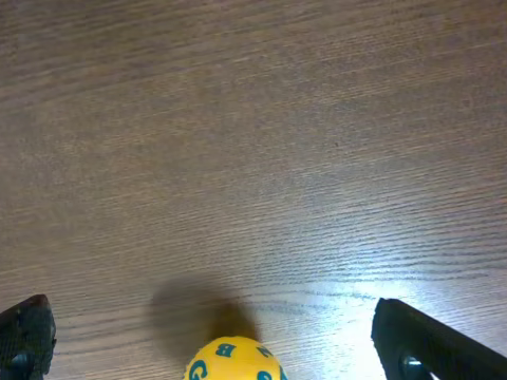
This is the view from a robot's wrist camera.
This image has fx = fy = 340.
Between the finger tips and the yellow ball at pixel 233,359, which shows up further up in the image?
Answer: The finger tips.
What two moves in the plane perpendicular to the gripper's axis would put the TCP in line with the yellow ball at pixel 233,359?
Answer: 0.9 cm to the right, 9.7 cm down.
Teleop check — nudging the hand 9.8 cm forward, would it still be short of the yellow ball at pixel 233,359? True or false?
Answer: False.
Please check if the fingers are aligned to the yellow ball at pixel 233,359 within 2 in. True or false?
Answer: False.
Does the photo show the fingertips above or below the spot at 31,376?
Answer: Above.
